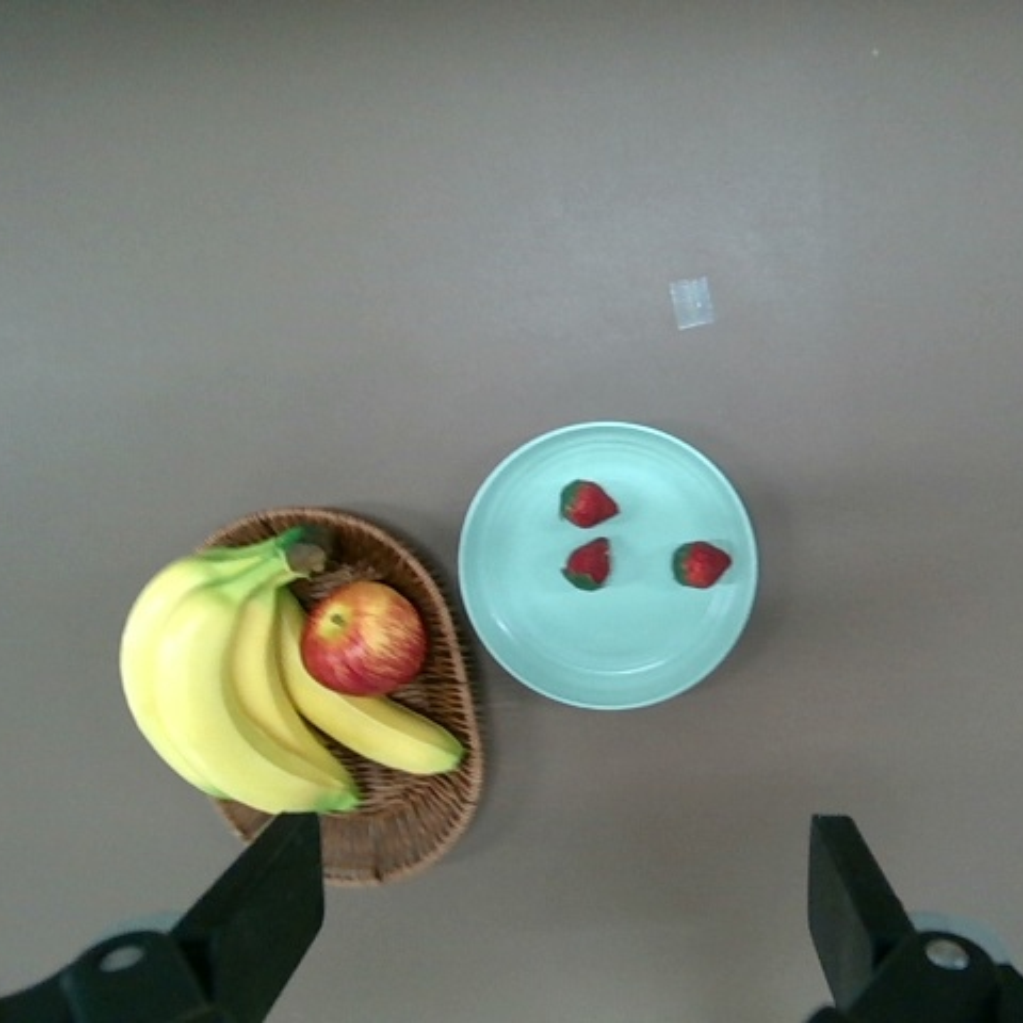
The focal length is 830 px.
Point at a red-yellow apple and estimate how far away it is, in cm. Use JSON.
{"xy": [365, 644], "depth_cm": 51.6}
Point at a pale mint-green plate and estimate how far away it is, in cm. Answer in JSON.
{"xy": [625, 644], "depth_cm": 57.5}
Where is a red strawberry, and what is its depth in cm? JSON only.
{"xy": [695, 563], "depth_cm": 53.9}
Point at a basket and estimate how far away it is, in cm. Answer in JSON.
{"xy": [408, 821], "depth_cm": 60.3}
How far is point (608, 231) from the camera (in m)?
0.532
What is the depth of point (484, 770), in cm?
60.7
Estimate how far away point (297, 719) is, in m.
0.541
